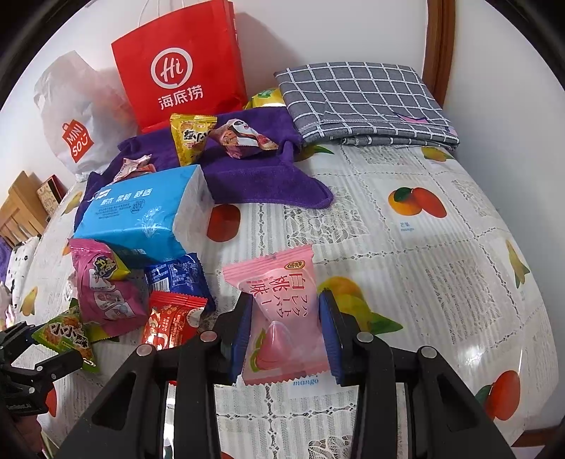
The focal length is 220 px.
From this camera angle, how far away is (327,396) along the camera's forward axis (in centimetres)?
11.7

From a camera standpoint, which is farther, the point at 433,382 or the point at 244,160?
the point at 244,160

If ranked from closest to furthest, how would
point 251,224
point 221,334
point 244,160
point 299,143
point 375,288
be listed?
point 221,334 → point 375,288 → point 251,224 → point 299,143 → point 244,160

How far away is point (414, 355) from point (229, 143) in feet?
0.85

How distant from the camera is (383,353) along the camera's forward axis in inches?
2.58

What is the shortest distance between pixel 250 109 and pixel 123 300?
35.6cm

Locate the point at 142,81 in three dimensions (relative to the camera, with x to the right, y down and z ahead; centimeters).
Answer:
(-27.0, -29.7, 25.4)

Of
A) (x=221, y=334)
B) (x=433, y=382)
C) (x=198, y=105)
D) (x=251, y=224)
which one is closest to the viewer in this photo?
(x=433, y=382)

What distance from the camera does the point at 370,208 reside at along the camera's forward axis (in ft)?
0.72

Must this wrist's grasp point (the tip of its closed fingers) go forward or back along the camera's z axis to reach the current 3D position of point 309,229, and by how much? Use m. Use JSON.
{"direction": "forward", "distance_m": 0.078}

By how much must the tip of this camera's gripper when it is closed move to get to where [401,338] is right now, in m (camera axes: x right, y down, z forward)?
(0.085, 0.038, 0.007)

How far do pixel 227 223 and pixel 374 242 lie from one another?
0.15 metres

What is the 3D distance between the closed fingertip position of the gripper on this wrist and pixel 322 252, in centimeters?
7.3

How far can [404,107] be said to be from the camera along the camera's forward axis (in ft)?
1.08

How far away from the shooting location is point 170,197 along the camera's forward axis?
0.533ft

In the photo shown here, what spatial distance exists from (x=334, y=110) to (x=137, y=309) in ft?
1.23

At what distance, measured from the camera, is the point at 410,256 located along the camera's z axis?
0.18m

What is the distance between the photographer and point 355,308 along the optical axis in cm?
15.7

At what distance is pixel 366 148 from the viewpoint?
299 mm

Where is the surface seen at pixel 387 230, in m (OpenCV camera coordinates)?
(0.099, -0.011, 0.200)

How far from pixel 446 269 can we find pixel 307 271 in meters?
0.15

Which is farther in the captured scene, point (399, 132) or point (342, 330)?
point (399, 132)

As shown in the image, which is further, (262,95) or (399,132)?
(262,95)

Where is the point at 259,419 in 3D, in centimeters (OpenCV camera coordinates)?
(-1.9, 12.1, 11.0)

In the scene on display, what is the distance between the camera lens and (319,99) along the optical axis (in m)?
0.32

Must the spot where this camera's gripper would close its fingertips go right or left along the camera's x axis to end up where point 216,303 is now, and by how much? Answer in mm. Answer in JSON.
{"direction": "left", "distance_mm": 59}

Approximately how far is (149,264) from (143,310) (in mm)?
52
